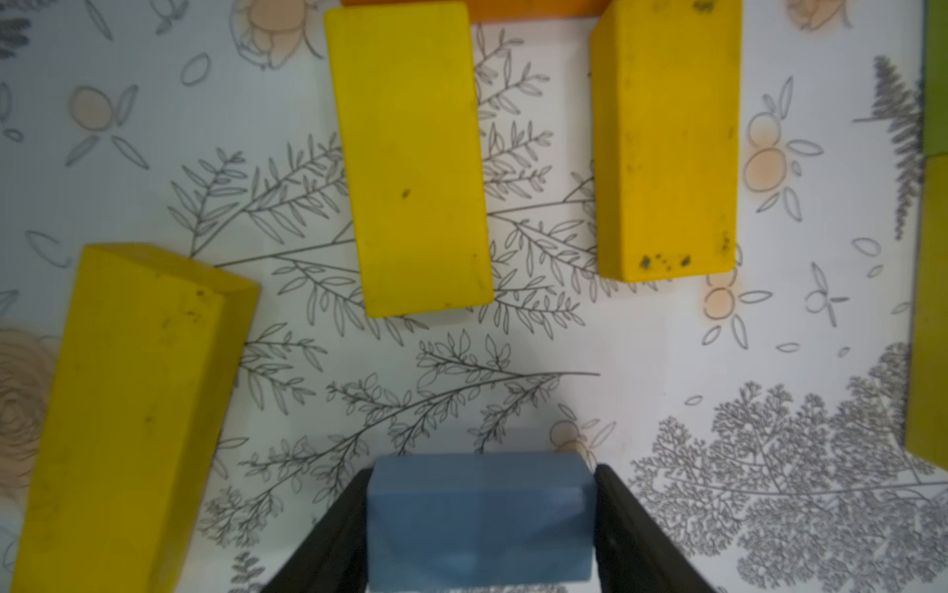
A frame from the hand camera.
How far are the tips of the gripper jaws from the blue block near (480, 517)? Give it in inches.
0.5 inches, roughly.

